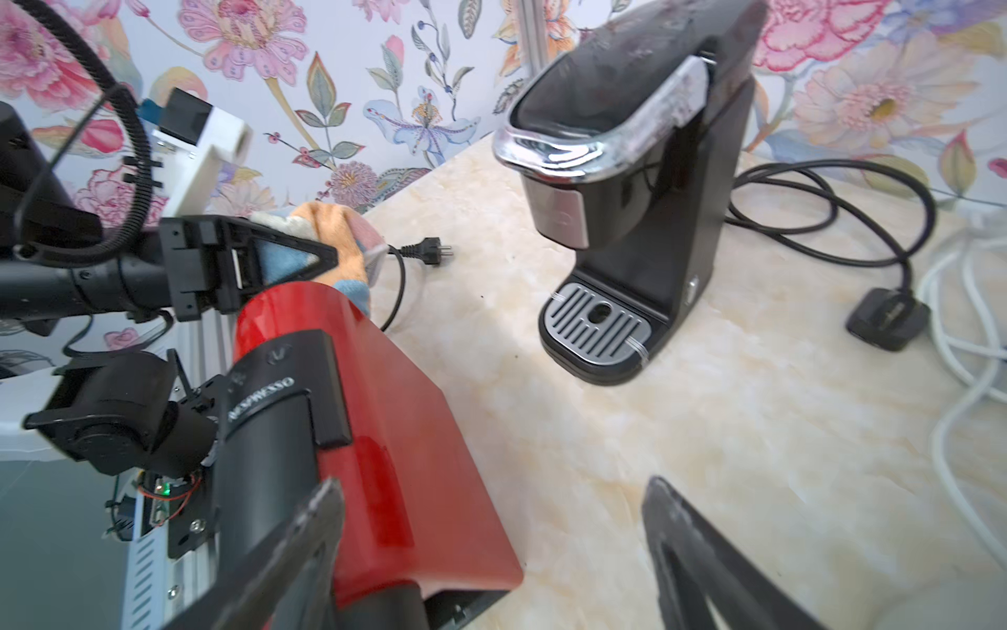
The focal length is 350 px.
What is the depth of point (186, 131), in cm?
24.5
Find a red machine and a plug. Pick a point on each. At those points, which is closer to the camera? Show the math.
Red machine: pixel (337, 410), depth ≈ 16.8 cm
Plug: pixel (428, 250), depth ≈ 49.4 cm
Depths: 16.8 < 49.4
Closer to the camera: red machine
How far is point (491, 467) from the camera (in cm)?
32.3
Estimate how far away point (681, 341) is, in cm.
34.9
